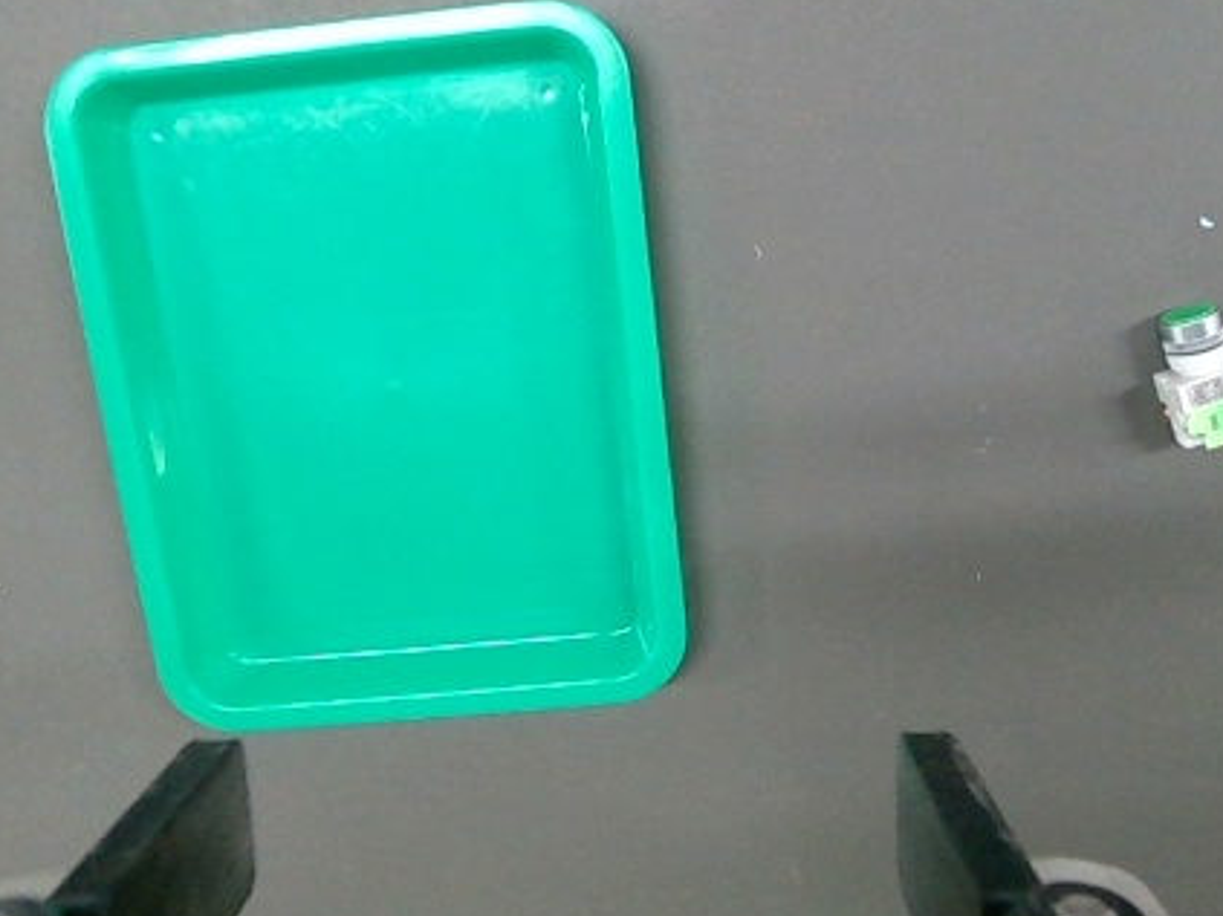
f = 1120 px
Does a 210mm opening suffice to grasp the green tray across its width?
no

